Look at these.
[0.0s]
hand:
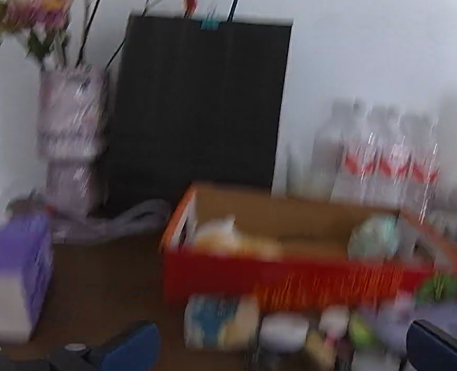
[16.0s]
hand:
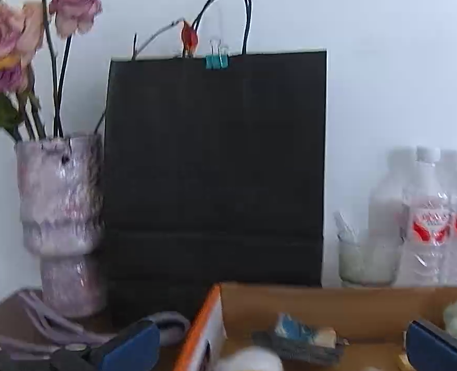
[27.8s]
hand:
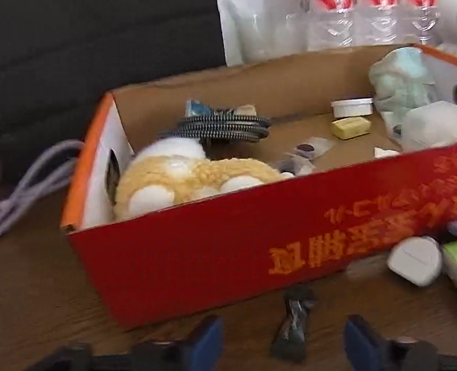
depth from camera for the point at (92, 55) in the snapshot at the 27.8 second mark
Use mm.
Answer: Around 330mm.
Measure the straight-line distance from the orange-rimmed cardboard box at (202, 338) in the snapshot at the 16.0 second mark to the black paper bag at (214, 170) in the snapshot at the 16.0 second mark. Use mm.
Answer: Around 173mm.
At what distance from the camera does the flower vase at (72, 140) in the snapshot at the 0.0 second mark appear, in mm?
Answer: Around 557mm.
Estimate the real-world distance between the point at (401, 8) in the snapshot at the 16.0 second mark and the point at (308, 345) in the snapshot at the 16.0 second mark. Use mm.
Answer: Around 433mm.
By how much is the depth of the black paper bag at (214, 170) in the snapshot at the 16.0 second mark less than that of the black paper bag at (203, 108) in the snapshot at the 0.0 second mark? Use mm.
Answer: 138mm.
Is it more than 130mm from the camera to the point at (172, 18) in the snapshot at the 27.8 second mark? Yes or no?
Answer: Yes.
